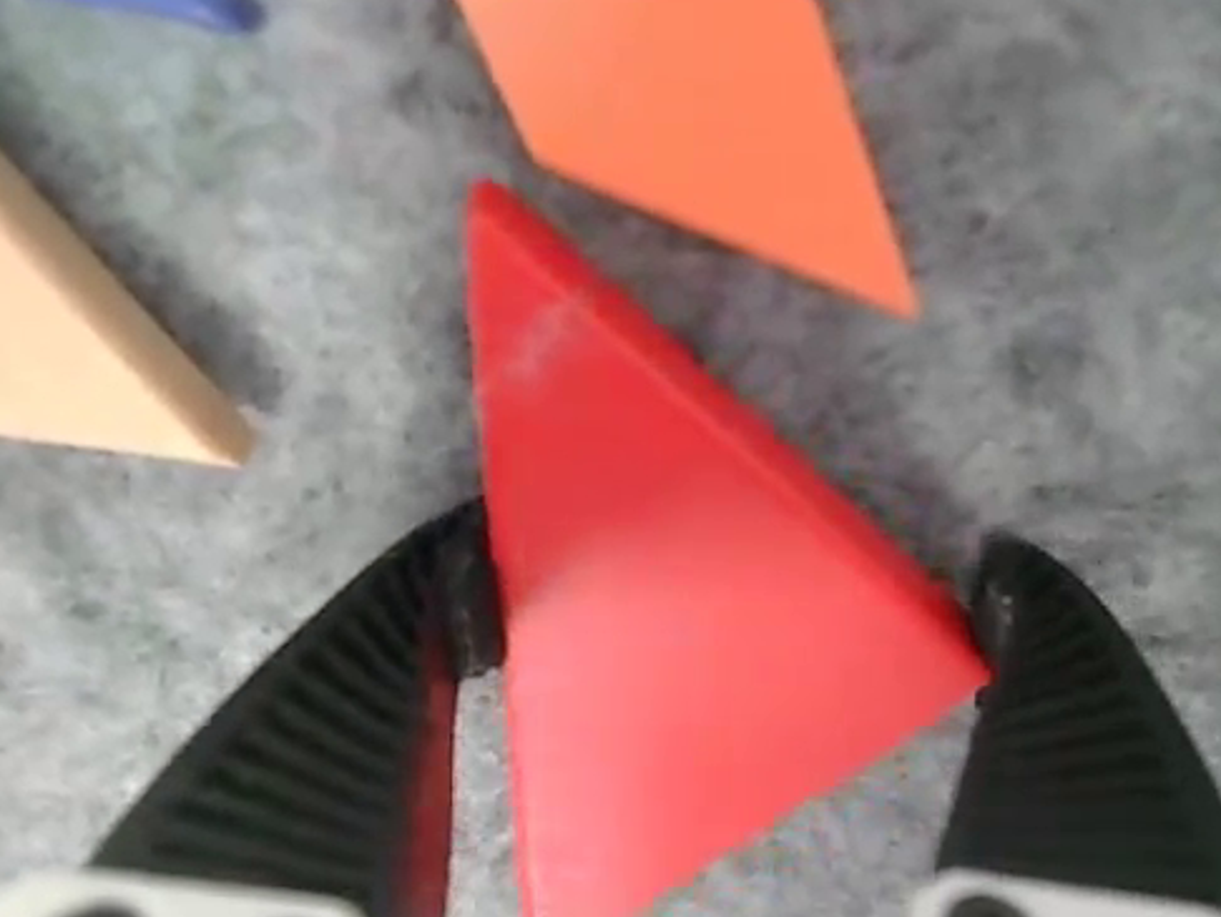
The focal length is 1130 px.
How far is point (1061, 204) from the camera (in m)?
0.10
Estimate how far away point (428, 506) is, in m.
0.12
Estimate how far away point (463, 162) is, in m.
0.10
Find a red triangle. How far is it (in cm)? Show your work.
Position in the image: (722, 641)
Opposite edges: (501, 576), (886, 542)
Size in the image = √((886 - 501)² + (576 - 542)²) = 386 px
Real size ≈ 3.8 cm
Distance = focal length · real size / size in the image = 1130 · 3.8 / 386 = 11.1 cm
